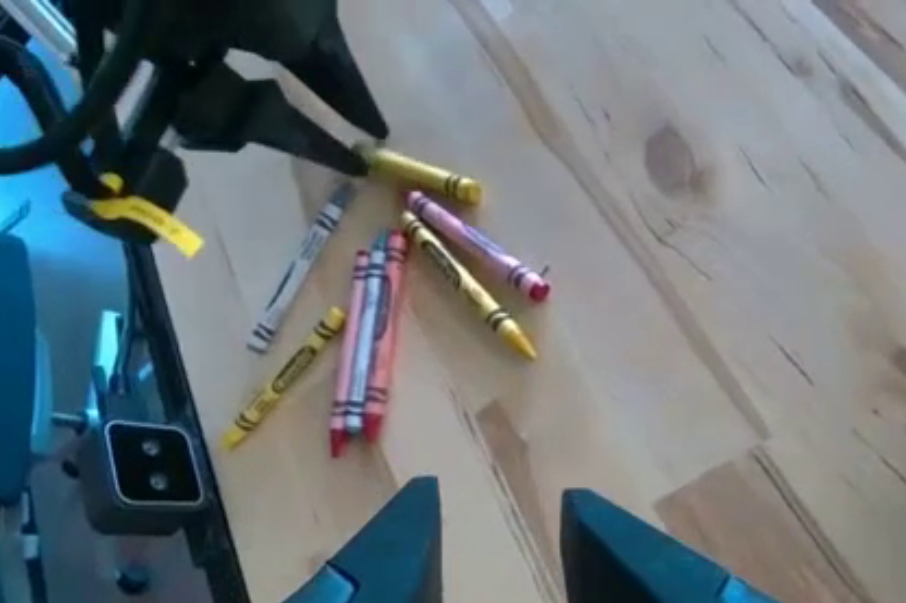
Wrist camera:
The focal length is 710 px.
Input: Tell me if the red crayon at column 397, row 247 is on the left or right side of the fingertips as seen in the image.
Output: Left
Input: Are the robot's fingers to the right of the yellow crayon at column 334, row 318? Reply YES or NO.
Output: YES
Input: Picture the gripper moving 8.7 centimetres forward the way it points: would its fingertips end up past the yellow crayon at column 334, row 318? Reply YES or NO.
Output: NO
